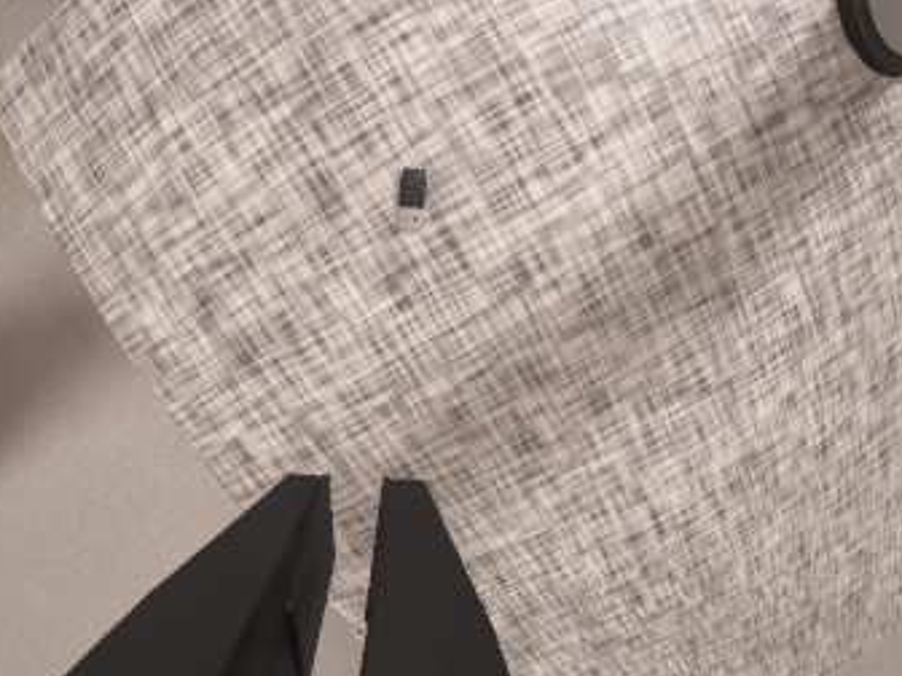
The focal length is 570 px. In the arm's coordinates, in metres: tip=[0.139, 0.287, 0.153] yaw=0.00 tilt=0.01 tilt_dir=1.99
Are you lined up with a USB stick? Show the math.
USB stick: pixel (412, 199)
Going straight down, the gripper lands at: (409, 248)
Error right in the image ~ 0.002 m
Error up in the image ~ 0.028 m
Image right, in the arm's axes = (cos(yaw), sin(yaw)) = (cos(0.00), sin(0.00)) = (1.000, 0.000)
Image up, in the arm's axes = (-sin(yaw), cos(yaw)) = (0.000, 1.000)
Move = error right * image right + error up * image up = 0.002 * (1.000, 0.000) + 0.028 * (0.000, 1.000) = (0.002, 0.028) m
New position = tip + move = (0.139, 0.287) + (0.002, 0.028) = (0.141, 0.315) m
Distance to move = sqrt(0.002**2 + 0.028**2) = 0.028 m
Lined up (within 0.02 m)? 0.028 >= 0.02, so no
